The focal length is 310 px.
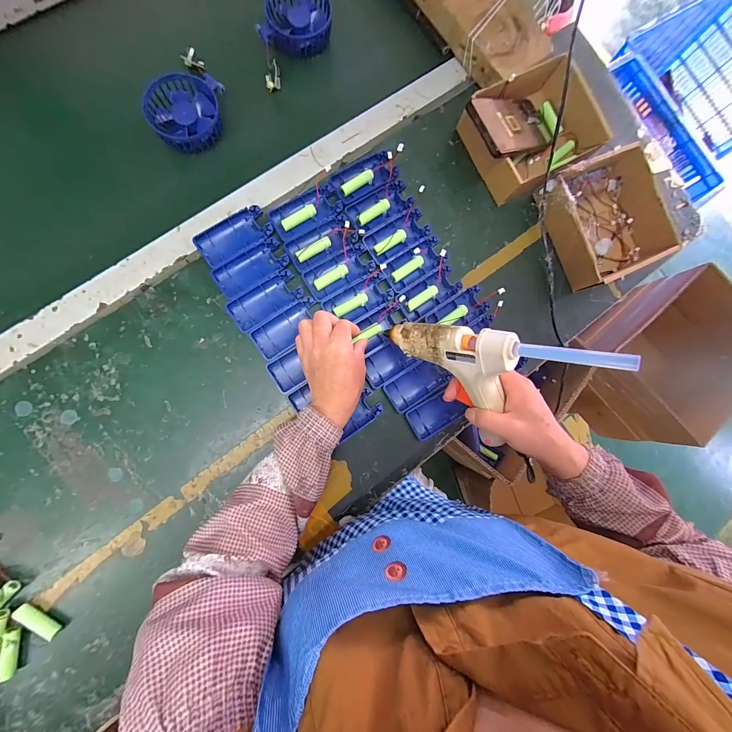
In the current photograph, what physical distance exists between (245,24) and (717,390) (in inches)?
53.70

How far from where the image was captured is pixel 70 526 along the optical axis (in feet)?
1.209

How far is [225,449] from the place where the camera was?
0.396 m

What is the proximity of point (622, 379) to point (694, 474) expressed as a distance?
1.031 m

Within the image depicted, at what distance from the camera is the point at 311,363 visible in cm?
35.9

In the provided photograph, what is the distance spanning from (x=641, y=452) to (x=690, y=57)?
1.558 m

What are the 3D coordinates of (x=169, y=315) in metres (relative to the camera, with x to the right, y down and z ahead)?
(-0.251, -0.064, 0.397)

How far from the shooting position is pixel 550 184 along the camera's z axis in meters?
0.429

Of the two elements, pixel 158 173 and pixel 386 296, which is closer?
pixel 386 296

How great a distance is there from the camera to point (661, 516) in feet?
0.972

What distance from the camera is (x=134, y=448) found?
38.0cm

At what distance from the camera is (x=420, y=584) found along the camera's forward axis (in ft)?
0.755

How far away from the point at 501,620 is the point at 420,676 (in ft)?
0.213

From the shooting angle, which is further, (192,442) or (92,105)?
(92,105)

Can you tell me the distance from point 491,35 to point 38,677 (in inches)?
38.00

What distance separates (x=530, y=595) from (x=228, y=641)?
21.8cm

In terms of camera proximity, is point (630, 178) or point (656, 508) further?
point (630, 178)

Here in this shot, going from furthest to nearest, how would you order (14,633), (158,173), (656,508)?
(158,173), (14,633), (656,508)

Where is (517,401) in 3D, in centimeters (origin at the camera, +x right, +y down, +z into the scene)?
(15.1, 3.5, 31.0)

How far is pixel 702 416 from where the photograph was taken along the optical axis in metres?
0.933

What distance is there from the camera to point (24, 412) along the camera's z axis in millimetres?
368

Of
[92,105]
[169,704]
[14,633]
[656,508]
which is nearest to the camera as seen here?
[169,704]

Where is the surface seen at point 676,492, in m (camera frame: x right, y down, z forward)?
(1.319, 0.537, 1.321)
